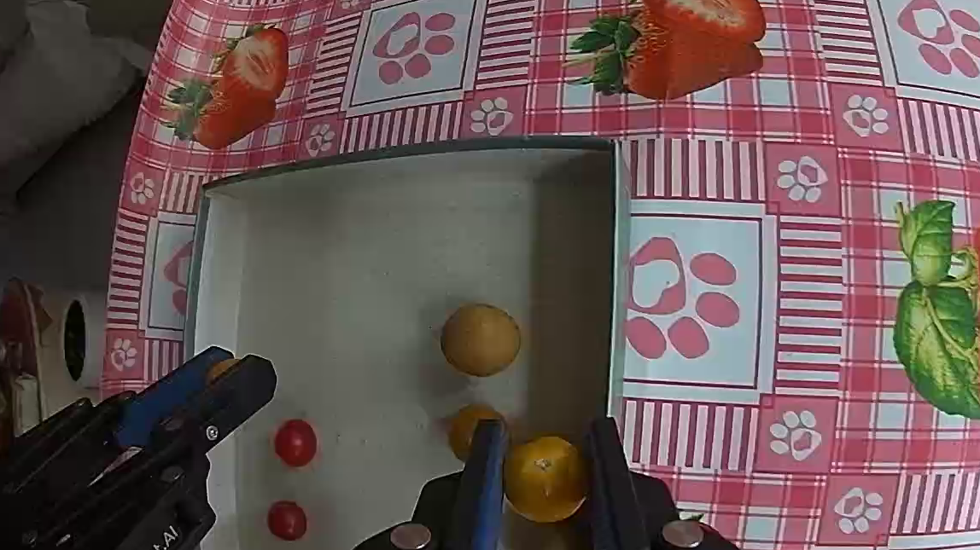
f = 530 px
The brown round fruit located at (481, 339) and the red tomato located at (296, 443) sit about 11 cm from each other.
The depth of the red tomato located at (296, 443) is 21 cm.
The span of the brown round fruit located at (481, 339) from edge to edge is 3 cm.
